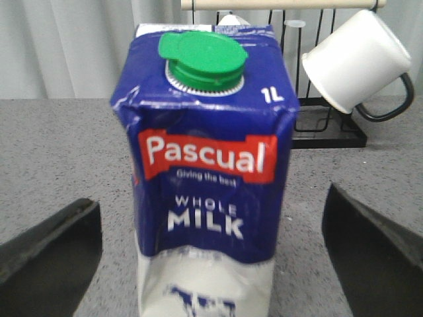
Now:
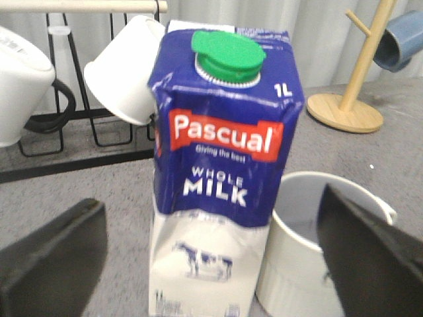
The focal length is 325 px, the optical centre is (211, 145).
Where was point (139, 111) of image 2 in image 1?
[350, 100]
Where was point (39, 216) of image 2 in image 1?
hidden
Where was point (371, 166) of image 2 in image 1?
out of view
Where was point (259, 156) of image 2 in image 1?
moved
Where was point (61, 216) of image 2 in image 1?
on the gripper
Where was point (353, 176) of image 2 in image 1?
out of view
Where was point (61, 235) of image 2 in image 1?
on the gripper
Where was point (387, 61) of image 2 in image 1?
out of view
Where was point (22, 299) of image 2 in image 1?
on the gripper
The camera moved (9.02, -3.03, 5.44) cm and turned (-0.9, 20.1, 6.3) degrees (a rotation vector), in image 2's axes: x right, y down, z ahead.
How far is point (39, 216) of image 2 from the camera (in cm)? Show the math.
Same point in image 1: hidden, so can't triangulate
Depth by eye ≈ 31.5 cm
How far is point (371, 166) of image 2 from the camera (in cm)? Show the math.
Same point in image 1: out of view, so can't triangulate
Depth by eye ≈ 46.1 cm
